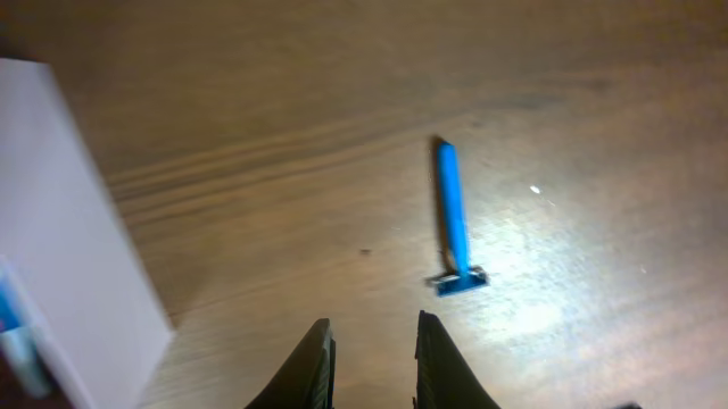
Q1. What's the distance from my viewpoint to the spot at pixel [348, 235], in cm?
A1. 26.3

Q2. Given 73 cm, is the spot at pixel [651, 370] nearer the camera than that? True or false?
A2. True.

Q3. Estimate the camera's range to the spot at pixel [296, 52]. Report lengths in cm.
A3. 22.4

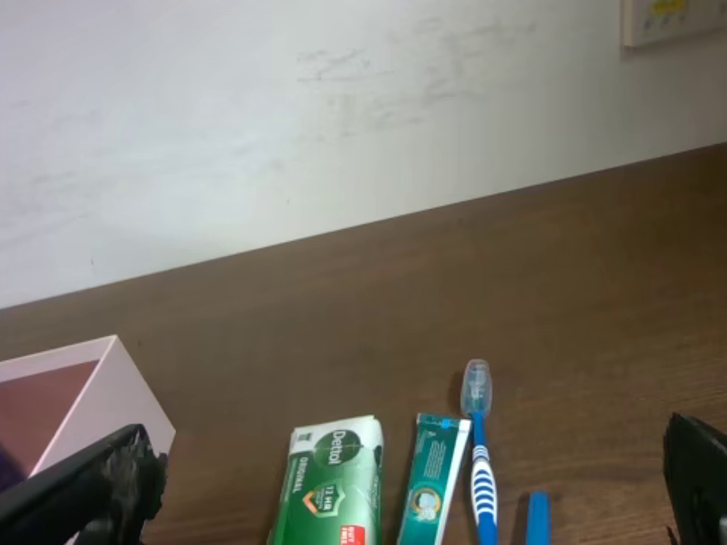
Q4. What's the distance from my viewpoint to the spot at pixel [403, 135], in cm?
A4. 58.2

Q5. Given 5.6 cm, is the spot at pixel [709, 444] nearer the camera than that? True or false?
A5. False.

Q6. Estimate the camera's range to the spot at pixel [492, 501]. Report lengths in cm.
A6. 24.4

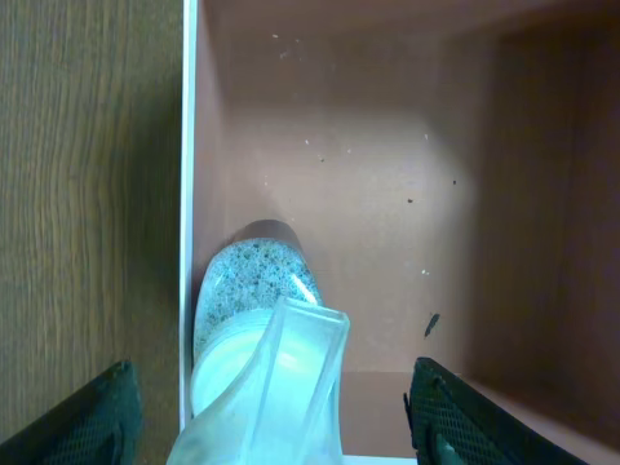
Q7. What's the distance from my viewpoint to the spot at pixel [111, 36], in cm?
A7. 22.3

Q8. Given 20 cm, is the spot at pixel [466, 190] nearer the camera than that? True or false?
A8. False.

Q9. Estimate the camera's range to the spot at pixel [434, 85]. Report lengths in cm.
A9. 23.2

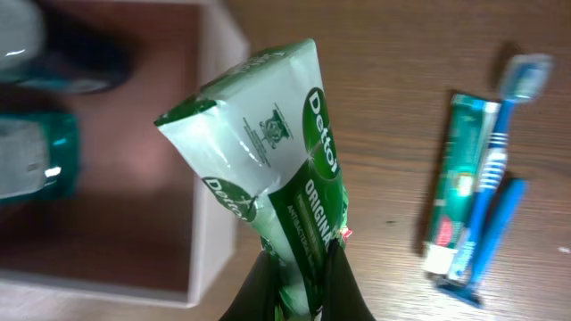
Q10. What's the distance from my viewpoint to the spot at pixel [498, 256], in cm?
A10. 24.6

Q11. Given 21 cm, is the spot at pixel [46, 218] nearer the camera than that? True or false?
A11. False.

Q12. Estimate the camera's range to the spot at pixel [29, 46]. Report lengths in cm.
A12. 17.3

